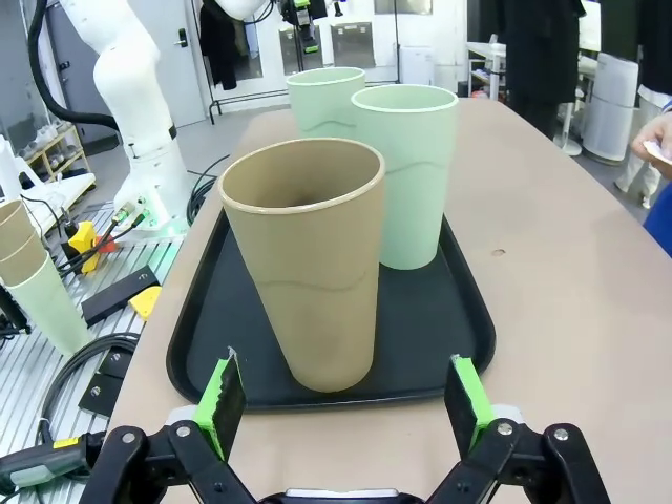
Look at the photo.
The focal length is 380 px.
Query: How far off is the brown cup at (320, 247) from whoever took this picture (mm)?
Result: About 170 mm from the camera.
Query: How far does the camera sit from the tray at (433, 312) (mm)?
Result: That's 311 mm.
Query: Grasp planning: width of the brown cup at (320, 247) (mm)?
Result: The brown cup at (320, 247): about 69 mm.
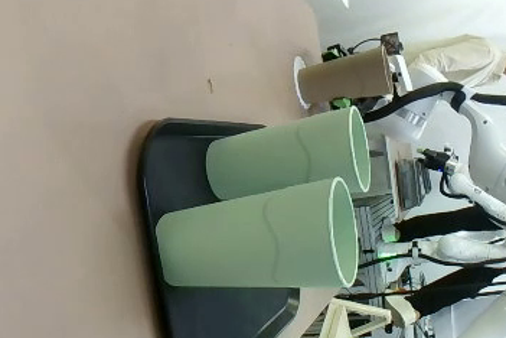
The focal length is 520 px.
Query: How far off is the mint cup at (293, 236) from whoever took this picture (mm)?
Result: About 366 mm from the camera.
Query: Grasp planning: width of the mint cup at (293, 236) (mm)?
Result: The mint cup at (293, 236): about 69 mm.
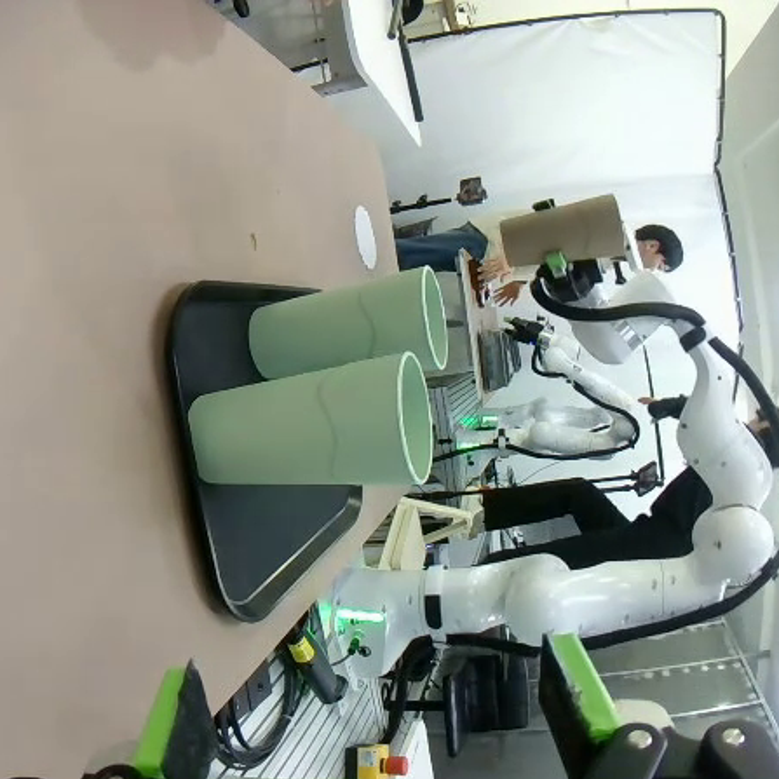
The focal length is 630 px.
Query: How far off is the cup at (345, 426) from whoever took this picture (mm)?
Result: About 368 mm from the camera.
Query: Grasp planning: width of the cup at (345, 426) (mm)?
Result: The cup at (345, 426): about 70 mm.
